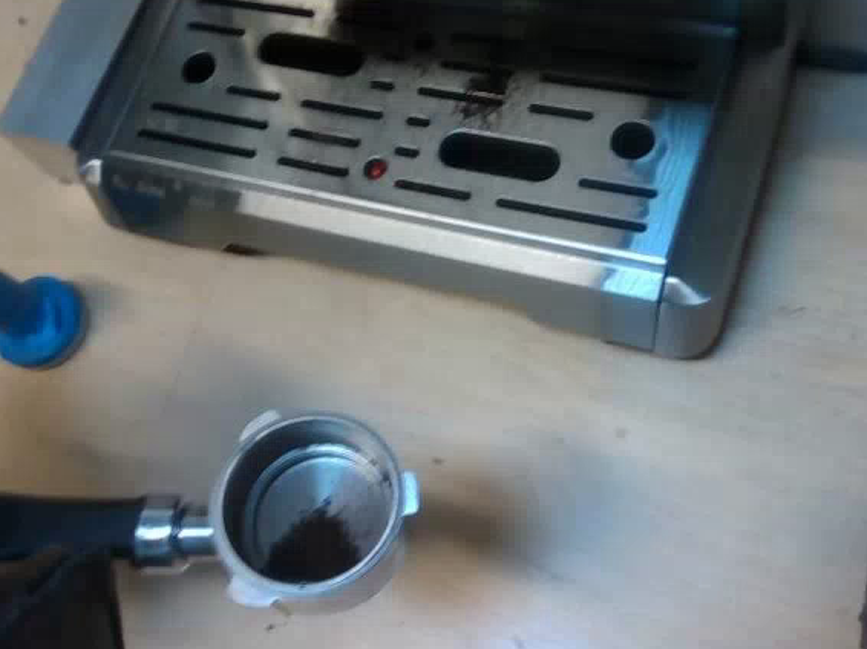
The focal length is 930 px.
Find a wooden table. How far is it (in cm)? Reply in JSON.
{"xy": [700, 496], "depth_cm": 40.5}
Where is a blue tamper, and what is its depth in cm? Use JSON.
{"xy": [32, 320], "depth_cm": 48.2}
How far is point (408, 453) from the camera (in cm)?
44.0
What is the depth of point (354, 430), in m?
0.306
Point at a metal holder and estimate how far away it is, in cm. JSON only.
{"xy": [313, 512], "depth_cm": 31.5}
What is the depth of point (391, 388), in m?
0.453
